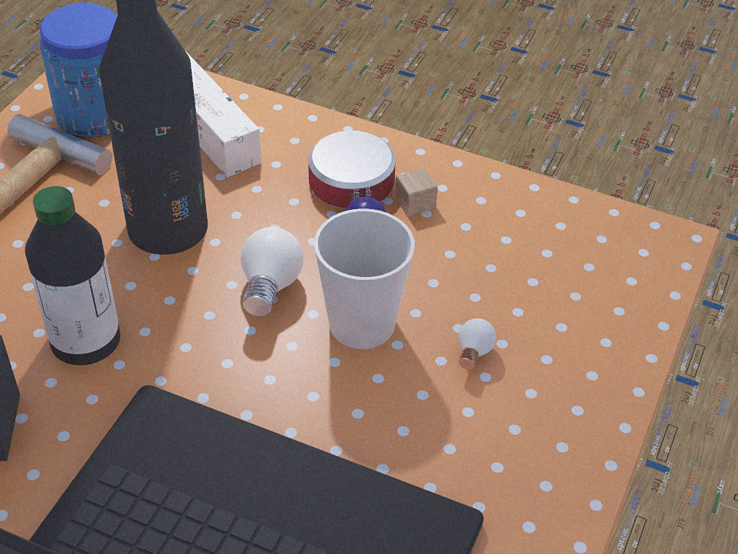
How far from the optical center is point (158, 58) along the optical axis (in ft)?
3.115

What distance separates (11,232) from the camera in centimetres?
110.7

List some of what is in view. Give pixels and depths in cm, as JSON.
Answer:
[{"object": "bottle", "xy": [71, 280], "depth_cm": 92.5}, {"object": "bulb", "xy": [475, 341], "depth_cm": 99.4}]

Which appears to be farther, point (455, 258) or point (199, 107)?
point (199, 107)

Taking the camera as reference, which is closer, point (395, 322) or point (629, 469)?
point (629, 469)

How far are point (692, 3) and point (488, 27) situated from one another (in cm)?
46.8

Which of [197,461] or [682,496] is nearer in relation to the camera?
[197,461]

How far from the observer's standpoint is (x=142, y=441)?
933mm

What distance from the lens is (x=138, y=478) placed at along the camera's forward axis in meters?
0.908

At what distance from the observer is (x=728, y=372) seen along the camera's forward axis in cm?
186.6

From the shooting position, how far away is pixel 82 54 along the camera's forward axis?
112.7 cm

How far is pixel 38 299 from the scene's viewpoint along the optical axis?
0.958m

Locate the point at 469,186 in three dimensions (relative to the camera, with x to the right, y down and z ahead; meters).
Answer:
(0.100, -0.090, 1.166)

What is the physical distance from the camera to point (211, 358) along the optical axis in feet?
3.305

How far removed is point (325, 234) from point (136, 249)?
212 millimetres

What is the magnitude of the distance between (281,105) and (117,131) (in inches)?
11.16

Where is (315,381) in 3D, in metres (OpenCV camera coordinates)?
(-0.045, 0.089, 0.993)

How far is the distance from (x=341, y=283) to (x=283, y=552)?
218mm
